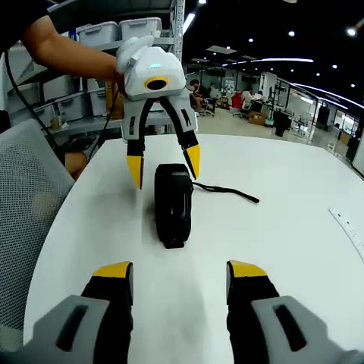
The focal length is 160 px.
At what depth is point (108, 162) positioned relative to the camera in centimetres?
38.2

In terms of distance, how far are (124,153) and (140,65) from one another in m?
0.318

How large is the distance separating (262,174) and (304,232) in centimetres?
18.4

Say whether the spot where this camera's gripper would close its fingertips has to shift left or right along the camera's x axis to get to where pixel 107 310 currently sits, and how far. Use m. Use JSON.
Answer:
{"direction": "left", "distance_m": 0.036}

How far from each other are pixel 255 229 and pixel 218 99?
18.913 feet

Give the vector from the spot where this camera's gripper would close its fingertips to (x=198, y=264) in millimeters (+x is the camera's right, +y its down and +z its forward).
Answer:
(17, 35, 54)

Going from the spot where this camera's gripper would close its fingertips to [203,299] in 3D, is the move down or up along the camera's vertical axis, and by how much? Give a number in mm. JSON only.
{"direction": "down", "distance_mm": 62}

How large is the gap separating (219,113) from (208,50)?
2.675 metres

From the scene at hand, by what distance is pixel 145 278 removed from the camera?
0.521 feet

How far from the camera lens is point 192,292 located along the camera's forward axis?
0.147m

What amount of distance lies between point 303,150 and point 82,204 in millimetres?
830

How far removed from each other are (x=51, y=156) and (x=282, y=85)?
21.943ft

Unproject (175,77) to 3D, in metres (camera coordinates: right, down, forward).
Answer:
(-0.007, -0.119, 0.155)

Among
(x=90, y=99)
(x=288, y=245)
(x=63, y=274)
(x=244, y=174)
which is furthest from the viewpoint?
(x=90, y=99)

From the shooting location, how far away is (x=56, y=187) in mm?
265

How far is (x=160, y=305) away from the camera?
0.132 metres

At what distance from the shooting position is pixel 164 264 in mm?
176

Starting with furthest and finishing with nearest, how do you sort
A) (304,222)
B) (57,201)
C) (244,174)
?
(244,174) > (57,201) > (304,222)

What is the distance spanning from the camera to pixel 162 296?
141 mm

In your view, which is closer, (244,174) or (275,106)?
(244,174)

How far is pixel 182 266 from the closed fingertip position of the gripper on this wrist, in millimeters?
64

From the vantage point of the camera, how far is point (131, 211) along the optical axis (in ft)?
0.817

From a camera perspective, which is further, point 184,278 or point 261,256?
point 261,256

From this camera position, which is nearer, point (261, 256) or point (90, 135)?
point (261, 256)

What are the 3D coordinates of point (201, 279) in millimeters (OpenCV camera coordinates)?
(24, 113, 161)

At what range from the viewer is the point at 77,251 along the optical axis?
175 millimetres

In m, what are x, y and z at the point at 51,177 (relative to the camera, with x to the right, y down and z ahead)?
(-0.274, -0.013, 0.255)
